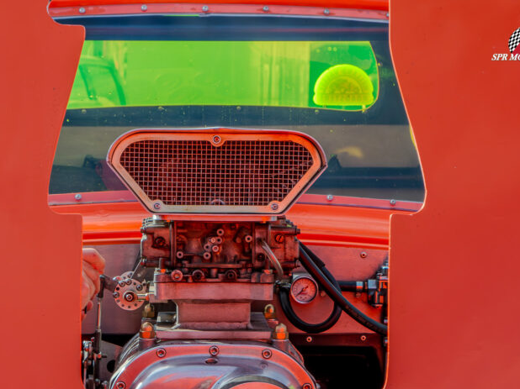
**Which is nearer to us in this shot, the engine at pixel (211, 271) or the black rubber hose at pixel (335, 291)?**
engine

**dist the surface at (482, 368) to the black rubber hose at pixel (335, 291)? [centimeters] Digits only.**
54.4

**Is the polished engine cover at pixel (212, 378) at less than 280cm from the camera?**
Yes

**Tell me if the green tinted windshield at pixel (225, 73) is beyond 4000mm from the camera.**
No

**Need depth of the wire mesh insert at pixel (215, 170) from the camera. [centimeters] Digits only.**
126.0

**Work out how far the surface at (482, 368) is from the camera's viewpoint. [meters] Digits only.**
1.054

